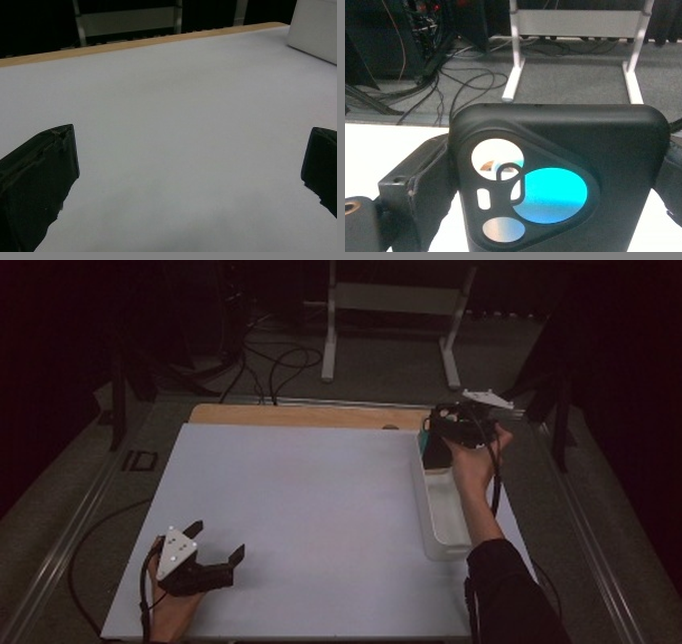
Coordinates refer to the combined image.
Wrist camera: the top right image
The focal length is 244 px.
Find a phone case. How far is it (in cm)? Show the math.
Position in the image: (557, 196)
Opposite edges: (459, 186), (652, 186)
Apparent span = 652 − 459 = 193 px
Real span ≈ 7.0 cm
Distance from the camera = focal length × real span / apparent span = 244 × 7.0 / 193 = 8.8 cm
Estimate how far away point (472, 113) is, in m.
0.08
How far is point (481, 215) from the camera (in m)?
0.09
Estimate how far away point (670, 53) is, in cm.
183.1
